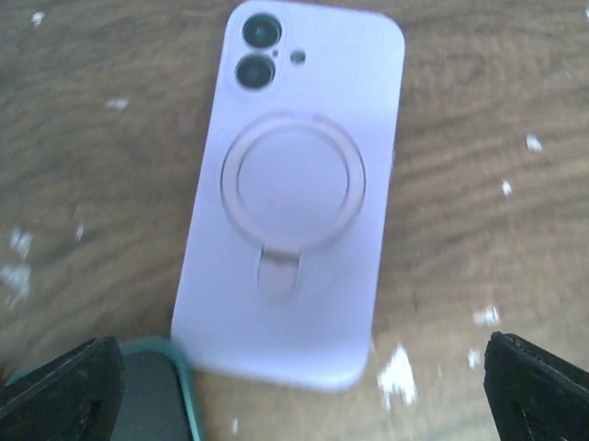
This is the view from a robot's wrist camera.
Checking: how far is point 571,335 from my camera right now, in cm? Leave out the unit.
15.1
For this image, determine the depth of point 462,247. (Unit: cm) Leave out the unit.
15.8
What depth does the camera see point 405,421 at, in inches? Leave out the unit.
5.9
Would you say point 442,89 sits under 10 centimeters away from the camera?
no
